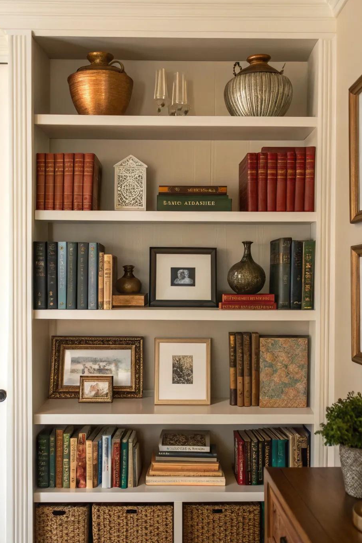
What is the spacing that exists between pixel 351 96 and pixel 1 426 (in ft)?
6.95

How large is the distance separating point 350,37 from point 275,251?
2.98 feet

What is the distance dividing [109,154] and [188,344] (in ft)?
3.30

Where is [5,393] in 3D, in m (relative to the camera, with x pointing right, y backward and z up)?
(-0.85, -2.31, -0.59)

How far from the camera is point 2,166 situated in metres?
2.35

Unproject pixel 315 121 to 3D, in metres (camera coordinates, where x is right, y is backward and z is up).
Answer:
(0.58, -2.09, 0.65)

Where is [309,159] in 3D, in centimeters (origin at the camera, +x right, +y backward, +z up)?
(56, -211, 49)

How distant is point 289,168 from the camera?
2.11 meters

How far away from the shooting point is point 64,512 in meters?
2.08

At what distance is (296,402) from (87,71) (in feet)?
5.64

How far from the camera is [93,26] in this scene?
2.08 meters

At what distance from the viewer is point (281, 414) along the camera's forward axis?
2.07 meters

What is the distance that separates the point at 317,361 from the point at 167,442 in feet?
2.51

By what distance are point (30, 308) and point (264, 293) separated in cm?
105

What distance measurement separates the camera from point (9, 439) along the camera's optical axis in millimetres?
2058

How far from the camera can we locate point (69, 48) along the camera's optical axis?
223 centimetres

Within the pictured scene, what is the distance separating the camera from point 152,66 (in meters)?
2.38

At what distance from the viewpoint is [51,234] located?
2.37 m
